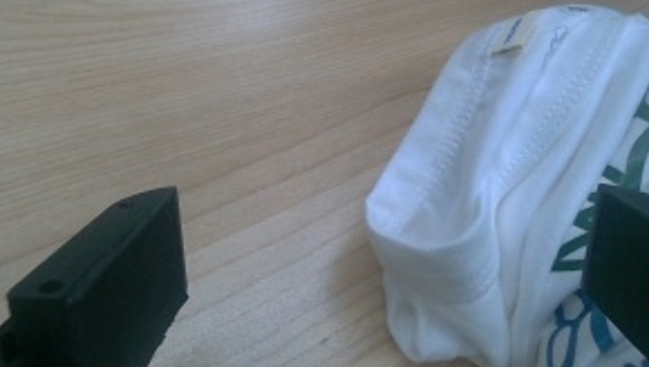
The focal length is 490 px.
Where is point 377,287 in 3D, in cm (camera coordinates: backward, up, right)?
(-16.1, -3.4, 1.7)

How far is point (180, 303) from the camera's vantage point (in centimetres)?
9.2

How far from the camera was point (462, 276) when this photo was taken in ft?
0.40

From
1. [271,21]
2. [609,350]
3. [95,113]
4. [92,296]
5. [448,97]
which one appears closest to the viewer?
[92,296]

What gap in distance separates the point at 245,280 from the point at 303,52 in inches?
4.24

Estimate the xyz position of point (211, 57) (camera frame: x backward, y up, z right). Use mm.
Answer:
(-201, 52, -47)

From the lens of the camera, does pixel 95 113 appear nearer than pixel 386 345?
No

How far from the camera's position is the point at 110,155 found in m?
0.17

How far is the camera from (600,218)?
0.09 m

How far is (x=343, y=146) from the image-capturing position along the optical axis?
0.19 meters

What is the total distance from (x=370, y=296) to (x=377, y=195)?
3.7 cm

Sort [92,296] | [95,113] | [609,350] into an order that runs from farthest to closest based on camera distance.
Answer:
[95,113] → [609,350] → [92,296]

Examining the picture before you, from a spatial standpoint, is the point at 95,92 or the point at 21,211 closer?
the point at 21,211

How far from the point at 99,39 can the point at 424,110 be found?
0.13m

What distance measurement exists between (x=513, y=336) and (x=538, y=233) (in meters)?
0.03

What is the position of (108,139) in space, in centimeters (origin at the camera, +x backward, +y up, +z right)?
(-17.1, 1.5, -7.6)

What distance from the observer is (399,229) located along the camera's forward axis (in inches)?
5.36

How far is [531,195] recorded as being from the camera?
13.0 centimetres

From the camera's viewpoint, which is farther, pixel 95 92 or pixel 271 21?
pixel 271 21

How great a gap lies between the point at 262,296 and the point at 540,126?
0.314 feet

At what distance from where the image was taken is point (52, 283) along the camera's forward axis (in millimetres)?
64

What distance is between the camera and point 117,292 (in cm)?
7.1

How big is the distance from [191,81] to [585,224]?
0.482 feet
